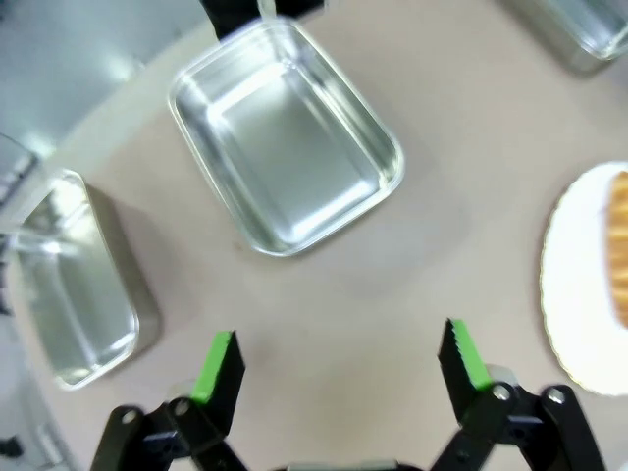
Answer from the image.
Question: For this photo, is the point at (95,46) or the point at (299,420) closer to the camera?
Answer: the point at (299,420)

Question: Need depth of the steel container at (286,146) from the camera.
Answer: I'd estimate 30.6 cm.

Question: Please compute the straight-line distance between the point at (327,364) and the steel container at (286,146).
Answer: Straight line: 19.0 cm.

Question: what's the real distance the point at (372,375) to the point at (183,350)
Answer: That's roughly 16.8 cm.

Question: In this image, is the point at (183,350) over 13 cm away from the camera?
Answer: Yes

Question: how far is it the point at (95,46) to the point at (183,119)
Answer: About 197.7 cm, straight-line.

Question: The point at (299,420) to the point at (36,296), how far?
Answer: Roughly 28.9 cm.

